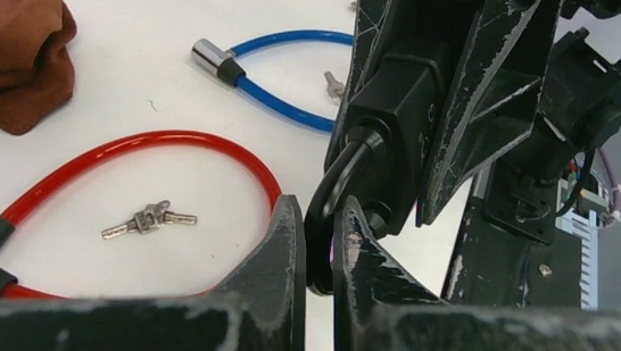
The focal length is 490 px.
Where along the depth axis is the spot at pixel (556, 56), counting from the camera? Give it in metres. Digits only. 0.416
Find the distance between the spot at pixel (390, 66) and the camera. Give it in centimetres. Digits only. 16.5
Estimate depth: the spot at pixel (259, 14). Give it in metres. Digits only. 0.607
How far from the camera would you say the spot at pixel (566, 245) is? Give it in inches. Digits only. 18.1
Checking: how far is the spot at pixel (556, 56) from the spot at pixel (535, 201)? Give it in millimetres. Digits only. 142
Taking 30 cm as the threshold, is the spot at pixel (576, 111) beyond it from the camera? yes
